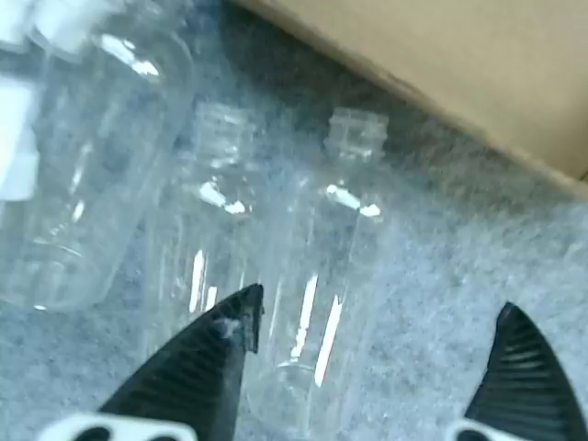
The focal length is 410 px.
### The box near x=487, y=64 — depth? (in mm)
139 millimeters.

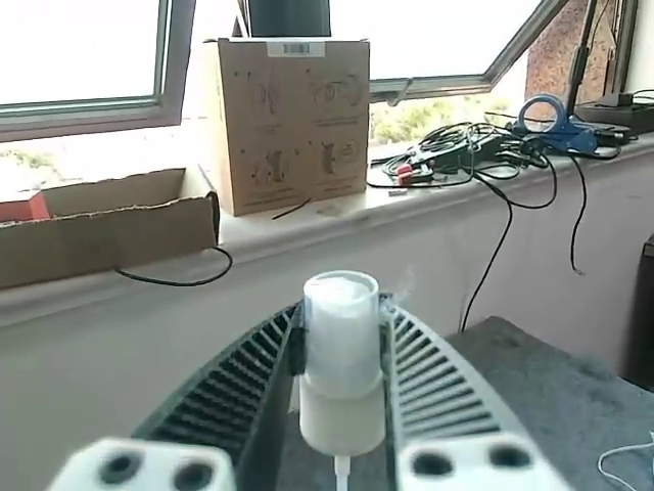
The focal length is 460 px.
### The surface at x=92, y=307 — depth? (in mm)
423 millimeters.

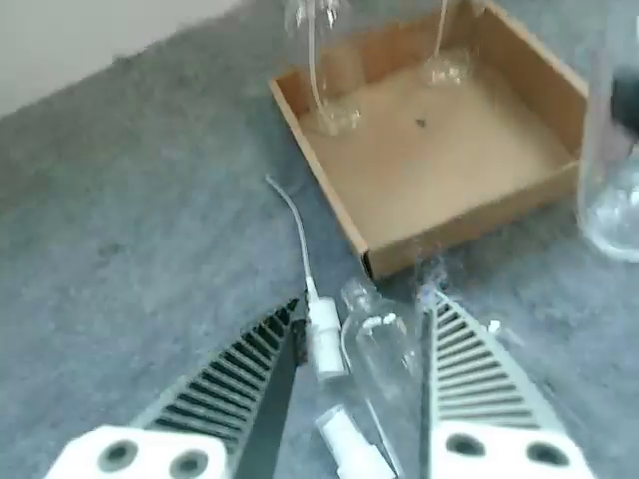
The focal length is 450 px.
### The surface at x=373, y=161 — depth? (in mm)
299 millimeters.

